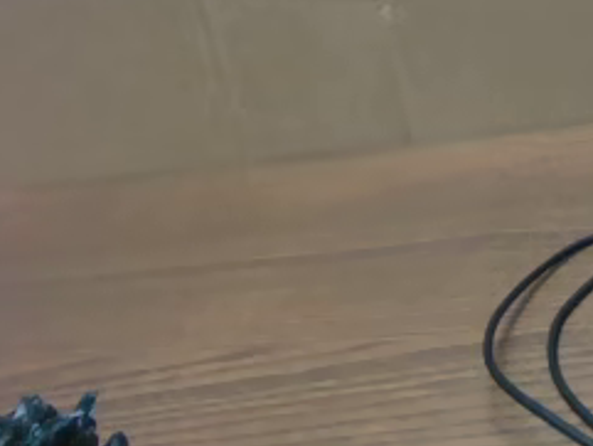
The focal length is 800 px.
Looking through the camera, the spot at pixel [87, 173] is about 79.0cm away.
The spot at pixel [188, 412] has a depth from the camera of 43.9cm.
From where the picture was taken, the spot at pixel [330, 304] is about 48.5cm away.
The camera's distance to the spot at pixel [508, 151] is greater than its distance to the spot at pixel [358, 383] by 18.4cm.
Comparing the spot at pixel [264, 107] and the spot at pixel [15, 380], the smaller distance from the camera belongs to the spot at pixel [15, 380].
